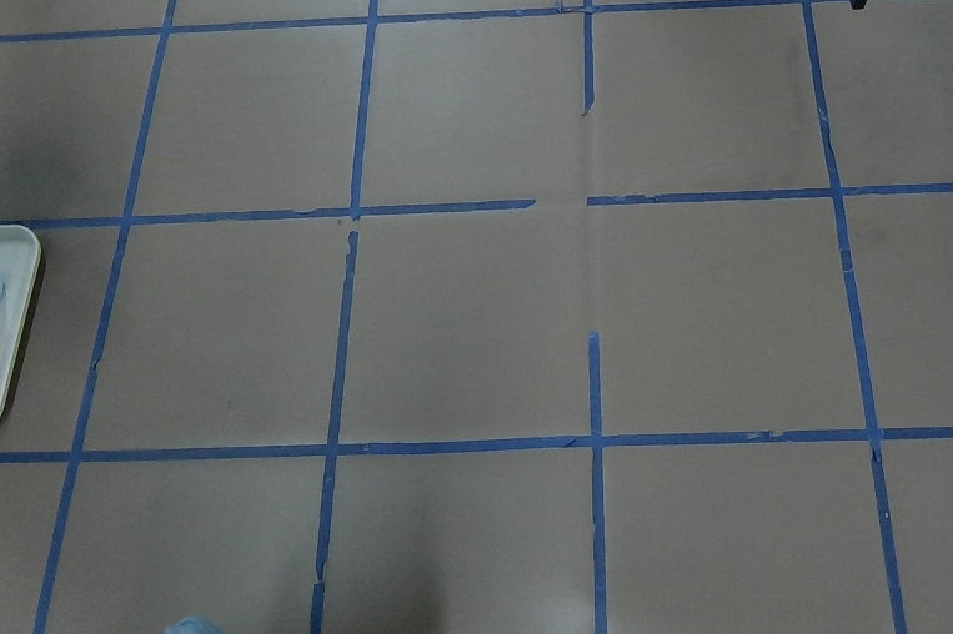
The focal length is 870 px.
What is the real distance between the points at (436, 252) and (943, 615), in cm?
55.0
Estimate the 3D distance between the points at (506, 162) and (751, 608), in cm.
47.5
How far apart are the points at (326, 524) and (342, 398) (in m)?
0.11
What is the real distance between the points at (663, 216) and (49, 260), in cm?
62.7
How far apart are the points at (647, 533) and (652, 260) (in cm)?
25.4
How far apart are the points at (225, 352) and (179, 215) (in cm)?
16.6
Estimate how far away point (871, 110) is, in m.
0.91
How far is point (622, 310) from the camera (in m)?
0.83
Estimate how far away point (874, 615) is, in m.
0.71
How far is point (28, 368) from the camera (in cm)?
84.2
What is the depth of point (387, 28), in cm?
98.8
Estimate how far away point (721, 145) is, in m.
0.91
